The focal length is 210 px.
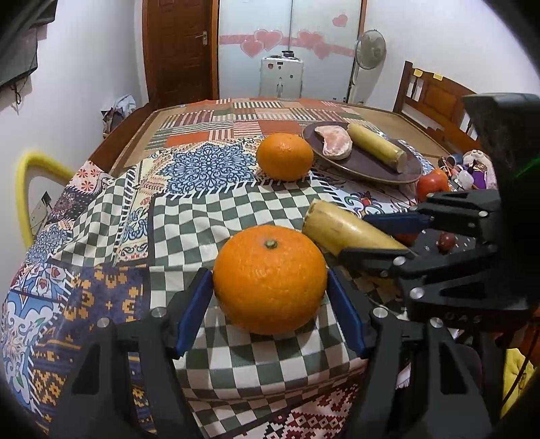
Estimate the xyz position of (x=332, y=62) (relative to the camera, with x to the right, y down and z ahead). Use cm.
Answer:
(66.0, -165.9, 169.1)

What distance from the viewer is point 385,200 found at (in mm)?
226

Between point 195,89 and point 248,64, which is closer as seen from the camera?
point 248,64

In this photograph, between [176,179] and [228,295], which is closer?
[228,295]

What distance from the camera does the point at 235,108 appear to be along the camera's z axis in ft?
3.300

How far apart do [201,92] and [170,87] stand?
1.419ft

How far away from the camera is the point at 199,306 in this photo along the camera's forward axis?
0.285 feet

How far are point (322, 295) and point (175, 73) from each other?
2844 millimetres

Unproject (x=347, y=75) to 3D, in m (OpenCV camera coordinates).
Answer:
(0.853, -1.596, 1.806)

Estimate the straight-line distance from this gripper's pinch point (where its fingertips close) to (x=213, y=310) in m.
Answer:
0.051

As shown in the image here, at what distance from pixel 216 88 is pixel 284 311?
216.7 centimetres

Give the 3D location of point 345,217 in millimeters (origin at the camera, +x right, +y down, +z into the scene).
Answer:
(56, 0, 150)

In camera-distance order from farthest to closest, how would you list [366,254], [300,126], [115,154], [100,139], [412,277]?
1. [100,139]
2. [300,126]
3. [115,154]
4. [366,254]
5. [412,277]

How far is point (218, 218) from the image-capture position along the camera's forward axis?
0.195 metres

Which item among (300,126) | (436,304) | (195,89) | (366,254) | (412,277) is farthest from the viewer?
(195,89)

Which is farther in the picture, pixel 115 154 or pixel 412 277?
pixel 115 154

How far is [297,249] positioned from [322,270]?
1.8 cm

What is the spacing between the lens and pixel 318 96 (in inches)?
77.78

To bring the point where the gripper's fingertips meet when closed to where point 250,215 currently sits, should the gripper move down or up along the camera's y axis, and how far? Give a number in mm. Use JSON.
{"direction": "up", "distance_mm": 37}

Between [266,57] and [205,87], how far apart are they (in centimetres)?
113.9

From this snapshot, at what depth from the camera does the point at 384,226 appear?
0.152 meters

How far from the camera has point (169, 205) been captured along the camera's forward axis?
19.9cm

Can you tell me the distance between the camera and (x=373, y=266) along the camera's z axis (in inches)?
4.52

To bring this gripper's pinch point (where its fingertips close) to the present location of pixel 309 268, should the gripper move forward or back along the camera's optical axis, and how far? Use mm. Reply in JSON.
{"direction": "back", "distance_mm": 32}

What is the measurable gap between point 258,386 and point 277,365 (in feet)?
0.064

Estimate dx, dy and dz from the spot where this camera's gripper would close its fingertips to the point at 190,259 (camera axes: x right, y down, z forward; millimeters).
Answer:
(-66, -1, 29)

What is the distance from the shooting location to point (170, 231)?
0.174 m
